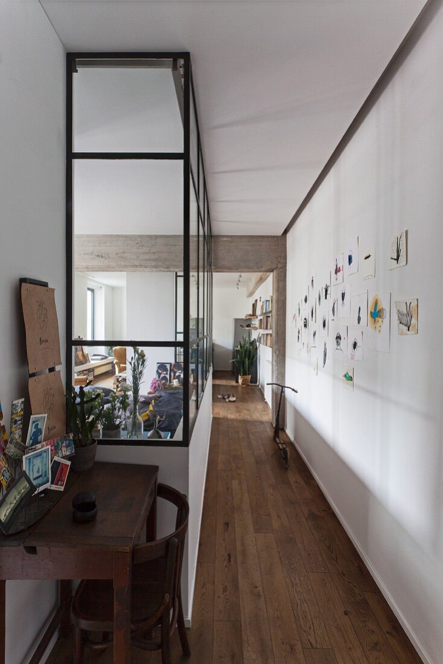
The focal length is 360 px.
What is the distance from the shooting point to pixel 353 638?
1625mm

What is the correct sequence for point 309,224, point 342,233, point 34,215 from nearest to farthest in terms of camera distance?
point 34,215 → point 342,233 → point 309,224

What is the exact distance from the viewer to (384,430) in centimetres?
191

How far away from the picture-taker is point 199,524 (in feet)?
7.97

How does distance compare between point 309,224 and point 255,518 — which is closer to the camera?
point 255,518

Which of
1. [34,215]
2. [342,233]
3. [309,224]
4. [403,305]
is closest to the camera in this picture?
[34,215]

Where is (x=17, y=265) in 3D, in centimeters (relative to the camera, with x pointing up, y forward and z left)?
(25, 133, 76)

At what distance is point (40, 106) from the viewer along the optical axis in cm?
145

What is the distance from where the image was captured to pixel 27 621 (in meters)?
1.38

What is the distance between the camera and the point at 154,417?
5.68 ft

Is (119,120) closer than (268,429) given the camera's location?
Yes

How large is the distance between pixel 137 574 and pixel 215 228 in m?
4.07

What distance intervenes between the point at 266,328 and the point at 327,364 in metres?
3.42

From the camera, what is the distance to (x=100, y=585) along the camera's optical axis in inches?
54.2

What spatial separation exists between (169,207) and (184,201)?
0.27 ft

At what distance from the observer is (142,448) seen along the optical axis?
168 centimetres

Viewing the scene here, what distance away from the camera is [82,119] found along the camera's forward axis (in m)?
1.74

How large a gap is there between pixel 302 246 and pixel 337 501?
2.59 meters

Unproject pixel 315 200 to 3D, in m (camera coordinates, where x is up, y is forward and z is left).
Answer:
(1.26, 3.42, -0.90)

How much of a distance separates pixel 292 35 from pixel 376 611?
2.76 meters

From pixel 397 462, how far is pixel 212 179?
2.65m

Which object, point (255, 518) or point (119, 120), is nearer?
point (119, 120)

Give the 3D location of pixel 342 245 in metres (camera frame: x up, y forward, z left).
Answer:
(0.64, 2.62, -0.89)
